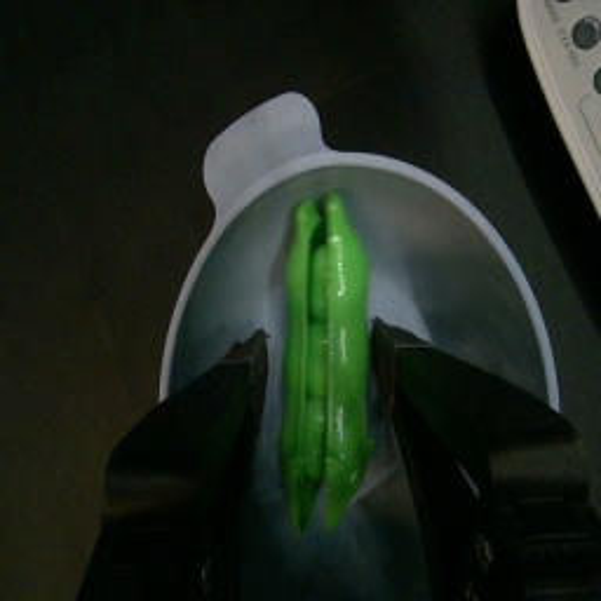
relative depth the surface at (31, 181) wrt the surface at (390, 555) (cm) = 3.4
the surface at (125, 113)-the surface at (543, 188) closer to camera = surface at (543, 188)
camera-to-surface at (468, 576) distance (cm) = 8.3
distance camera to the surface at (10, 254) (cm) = 17.5
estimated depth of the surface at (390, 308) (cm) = 14.8
